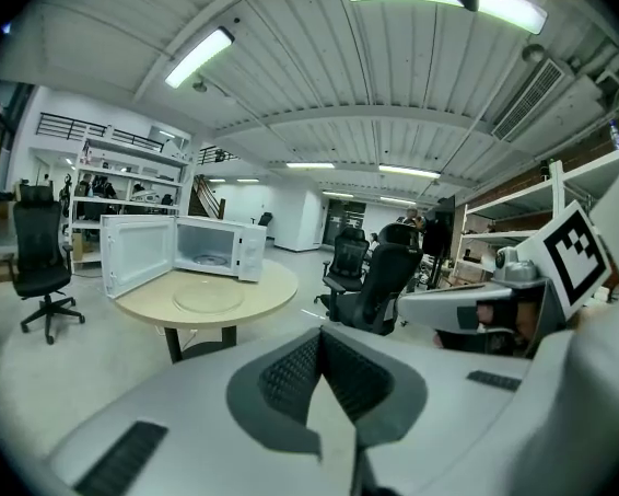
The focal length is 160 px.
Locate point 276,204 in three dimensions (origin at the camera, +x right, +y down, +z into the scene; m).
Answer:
(-1.114, -1.450, 5.336)

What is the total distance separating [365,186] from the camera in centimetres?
483.2

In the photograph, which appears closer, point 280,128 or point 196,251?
point 196,251

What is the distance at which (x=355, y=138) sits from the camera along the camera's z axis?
275.6 centimetres

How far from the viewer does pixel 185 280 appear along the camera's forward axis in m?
0.608

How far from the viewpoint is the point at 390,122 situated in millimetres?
2005

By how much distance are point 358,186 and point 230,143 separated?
3.842m

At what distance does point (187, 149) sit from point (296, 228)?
3.503 m

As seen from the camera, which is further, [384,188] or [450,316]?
[384,188]

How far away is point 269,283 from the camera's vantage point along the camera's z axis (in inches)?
31.33

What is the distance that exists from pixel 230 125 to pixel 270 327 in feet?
12.559

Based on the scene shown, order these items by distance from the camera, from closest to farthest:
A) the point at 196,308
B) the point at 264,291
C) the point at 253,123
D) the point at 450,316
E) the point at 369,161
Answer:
the point at 450,316 → the point at 196,308 → the point at 264,291 → the point at 253,123 → the point at 369,161

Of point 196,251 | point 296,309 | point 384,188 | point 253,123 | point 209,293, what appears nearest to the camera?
point 209,293

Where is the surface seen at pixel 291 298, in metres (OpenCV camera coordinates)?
(-0.079, 0.219, 0.702)

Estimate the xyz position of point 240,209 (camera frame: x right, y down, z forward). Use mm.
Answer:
(-2455, -1342, 5539)

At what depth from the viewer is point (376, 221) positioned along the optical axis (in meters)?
4.766

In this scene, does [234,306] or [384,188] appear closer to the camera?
[234,306]

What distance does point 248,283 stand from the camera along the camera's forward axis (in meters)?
0.739

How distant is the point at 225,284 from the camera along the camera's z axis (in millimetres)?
679

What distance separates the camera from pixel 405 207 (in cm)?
442.9

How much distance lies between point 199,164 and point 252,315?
6.694 metres

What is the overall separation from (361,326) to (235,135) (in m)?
4.005

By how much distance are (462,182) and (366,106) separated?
300.6 cm
